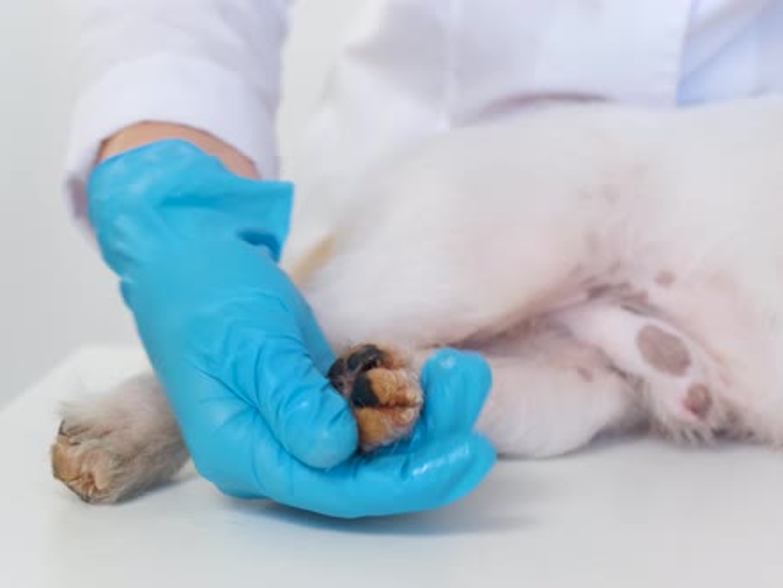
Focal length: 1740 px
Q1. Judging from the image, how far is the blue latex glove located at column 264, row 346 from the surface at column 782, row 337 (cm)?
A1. 23.4 cm

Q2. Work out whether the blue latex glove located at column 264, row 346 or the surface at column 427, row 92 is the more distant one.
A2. the surface at column 427, row 92

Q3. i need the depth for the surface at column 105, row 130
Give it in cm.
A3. 80.4 cm

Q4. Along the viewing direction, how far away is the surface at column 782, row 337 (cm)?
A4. 75.8 cm

